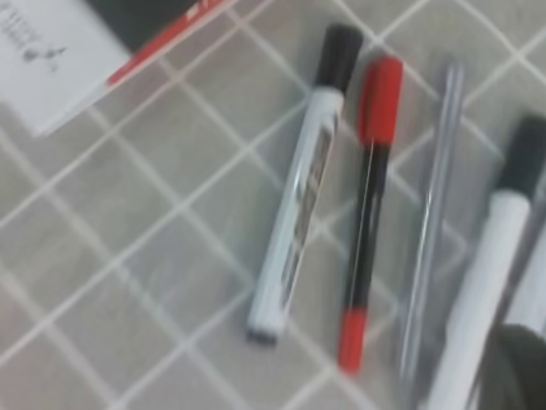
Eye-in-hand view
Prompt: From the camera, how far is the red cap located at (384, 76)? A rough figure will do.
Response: The estimated depth of the red cap located at (384, 76) from the camera is 32 cm.

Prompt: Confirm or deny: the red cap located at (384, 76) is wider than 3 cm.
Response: No

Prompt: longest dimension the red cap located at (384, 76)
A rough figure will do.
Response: Physically, the red cap located at (384, 76) is about 4 cm in length.

